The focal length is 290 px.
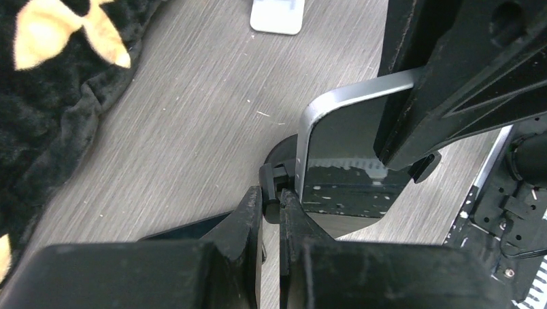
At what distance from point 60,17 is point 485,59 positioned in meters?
0.326

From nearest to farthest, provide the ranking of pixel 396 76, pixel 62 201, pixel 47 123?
pixel 396 76, pixel 47 123, pixel 62 201

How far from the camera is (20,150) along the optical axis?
0.293 metres

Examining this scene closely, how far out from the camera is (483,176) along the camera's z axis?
0.356m

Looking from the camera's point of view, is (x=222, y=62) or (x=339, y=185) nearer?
(x=339, y=185)

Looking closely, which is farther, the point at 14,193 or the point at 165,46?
the point at 165,46

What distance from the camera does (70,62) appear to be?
29.0 cm

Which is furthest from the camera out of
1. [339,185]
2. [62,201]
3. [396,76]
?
[62,201]

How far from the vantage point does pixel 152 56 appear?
386 mm

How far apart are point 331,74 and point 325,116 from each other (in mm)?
304

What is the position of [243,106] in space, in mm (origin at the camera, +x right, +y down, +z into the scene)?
(-37, -61, 375)

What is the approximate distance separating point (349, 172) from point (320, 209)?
34 millimetres

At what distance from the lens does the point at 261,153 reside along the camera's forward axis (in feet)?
1.200

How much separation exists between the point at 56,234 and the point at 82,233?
0.033m

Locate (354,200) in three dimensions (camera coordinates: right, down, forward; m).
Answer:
(0.044, 0.025, 0.159)

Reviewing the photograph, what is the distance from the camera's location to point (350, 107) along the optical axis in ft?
0.311

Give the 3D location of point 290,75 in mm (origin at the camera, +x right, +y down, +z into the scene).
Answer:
(22, -102, 379)

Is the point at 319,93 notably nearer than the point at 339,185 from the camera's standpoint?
No

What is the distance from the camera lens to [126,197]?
0.362 meters

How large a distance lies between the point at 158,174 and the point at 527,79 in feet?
1.170

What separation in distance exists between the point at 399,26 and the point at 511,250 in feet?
1.219

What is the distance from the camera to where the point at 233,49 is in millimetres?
385

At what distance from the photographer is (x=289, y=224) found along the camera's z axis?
0.309ft
